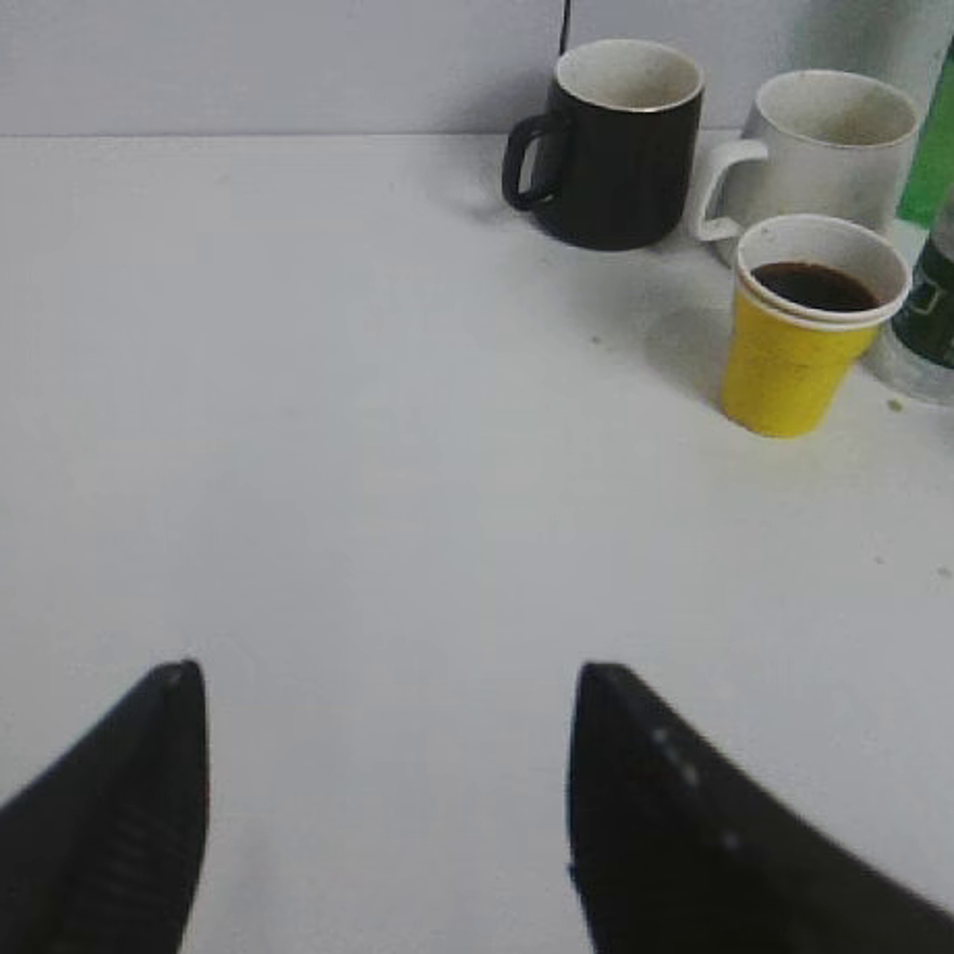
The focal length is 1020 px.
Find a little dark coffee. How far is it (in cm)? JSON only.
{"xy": [811, 285], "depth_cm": 48.0}
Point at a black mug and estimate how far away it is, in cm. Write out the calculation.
Location: (614, 135)
Edges: (583, 244), (618, 40)
Size in pixels = √((618 - 583)² + (244 - 40)²) = 207 px
Real size ≈ 11.7 cm
Depth = focal length · real size / size in pixels = 1020 · 11.7 / 207 = 57.7 cm
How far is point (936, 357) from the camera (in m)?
0.487
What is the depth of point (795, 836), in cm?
8.2
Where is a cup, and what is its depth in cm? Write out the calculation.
Location: (793, 347)
Edges: (807, 433), (827, 218)
Size in pixels = √((827 - 807)² + (433 - 218)²) = 216 px
Real size ≈ 9.9 cm
Depth = focal length · real size / size in pixels = 1020 · 9.9 / 216 = 46.8 cm
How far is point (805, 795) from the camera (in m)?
0.367
